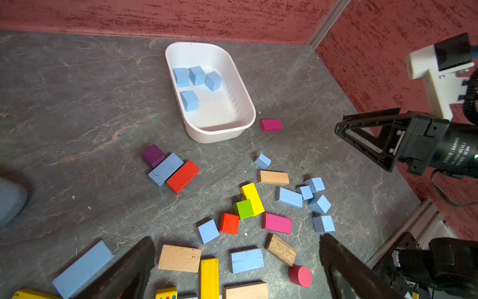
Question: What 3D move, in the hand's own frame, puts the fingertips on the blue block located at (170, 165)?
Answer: 0.129 m to the left; 0.086 m down; 0.213 m forward.

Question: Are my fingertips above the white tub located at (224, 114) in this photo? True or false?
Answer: False.

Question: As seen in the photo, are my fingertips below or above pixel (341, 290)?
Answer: Above.

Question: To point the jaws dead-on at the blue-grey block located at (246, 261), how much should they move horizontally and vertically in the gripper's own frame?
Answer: 0.017 m to the right; 0.214 m down.

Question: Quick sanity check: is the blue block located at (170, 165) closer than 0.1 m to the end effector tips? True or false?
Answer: False.

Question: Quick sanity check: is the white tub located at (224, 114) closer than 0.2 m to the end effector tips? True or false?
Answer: False.

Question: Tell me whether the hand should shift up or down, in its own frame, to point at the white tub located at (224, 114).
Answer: Down.

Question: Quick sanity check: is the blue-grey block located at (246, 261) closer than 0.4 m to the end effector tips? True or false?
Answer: True.

